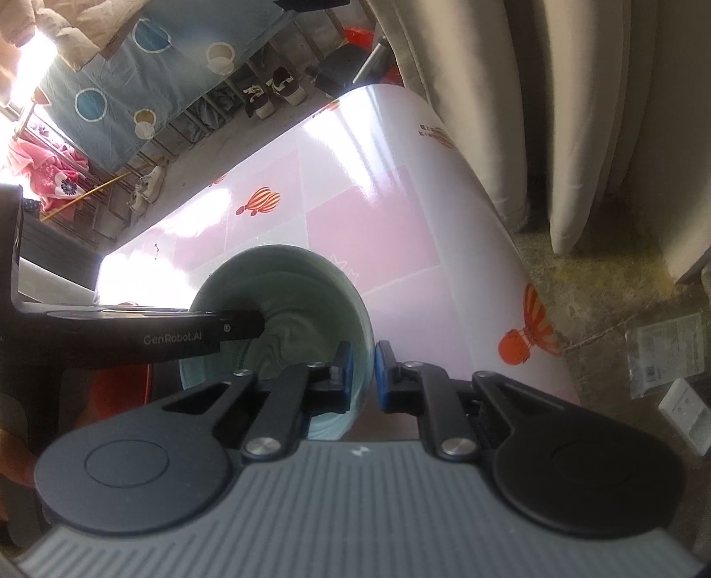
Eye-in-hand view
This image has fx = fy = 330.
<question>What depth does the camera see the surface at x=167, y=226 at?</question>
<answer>~0.42 m</answer>
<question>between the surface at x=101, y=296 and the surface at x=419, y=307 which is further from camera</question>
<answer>the surface at x=101, y=296</answer>
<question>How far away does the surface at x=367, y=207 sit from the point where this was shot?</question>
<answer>~0.28 m</answer>
